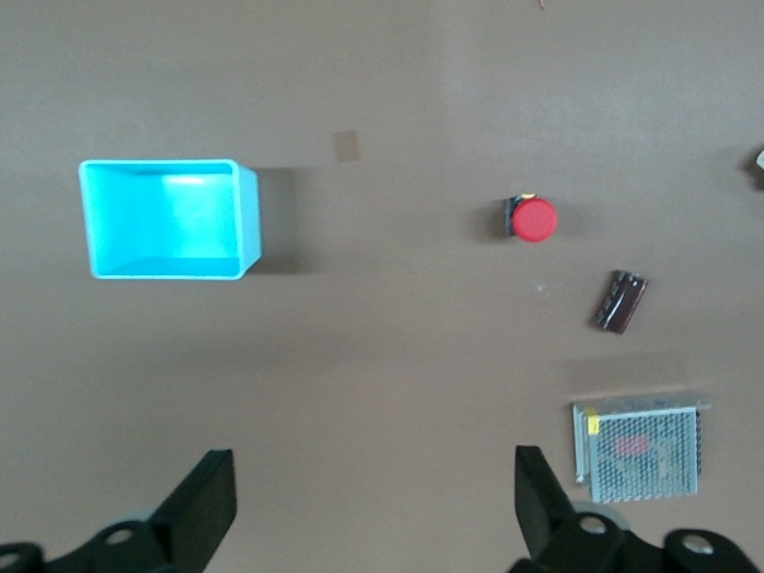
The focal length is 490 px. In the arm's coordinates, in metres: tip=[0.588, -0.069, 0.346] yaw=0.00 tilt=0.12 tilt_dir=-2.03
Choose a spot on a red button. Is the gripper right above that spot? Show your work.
Red button: at (534, 220)
Going straight down, the gripper lands at: (415, 270)
Gap right in the picture ≈ 0.106 m
Gap up in the picture ≈ 0.057 m
Picture right, in the arm's axes = (cos(yaw), sin(yaw)) = (cos(0.00), sin(0.00)) = (1.000, 0.000)
Picture up, in the arm's axes = (-sin(yaw), cos(yaw)) = (0.000, 1.000)
Move = gap right × picture right + gap up × picture up = 0.106 × (1.000, 0.000) + 0.057 × (0.000, 1.000) = (0.106, 0.057) m
Goal = tip + move = (0.588, -0.069) + (0.106, 0.057) = (0.694, -0.012) m
Distance to move = √(0.106² + 0.057²) = 0.120 m
Lined up (within 0.02 m)? 0.120 ≥ 0.02, so no
